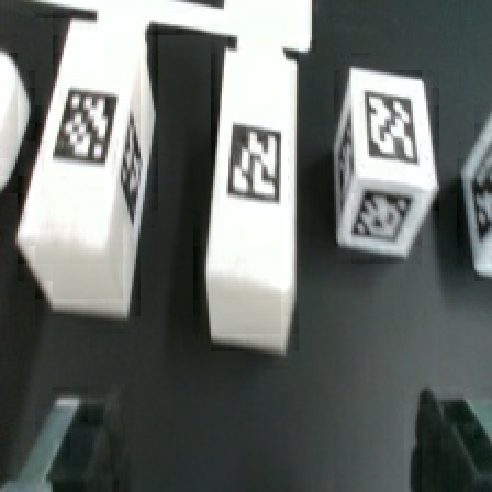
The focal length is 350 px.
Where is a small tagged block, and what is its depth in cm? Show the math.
Pixel: (378, 159)
Endpoints: (334, 162), (433, 162)
Size in the image = 433 − 334 = 99 px
True size ≈ 4.1 cm
Depth = focal length × true size / size in the image = 350 × 4.1 / 99 = 14.5 cm
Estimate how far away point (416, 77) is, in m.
0.190
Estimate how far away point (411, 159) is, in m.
0.136
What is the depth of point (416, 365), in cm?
14.2
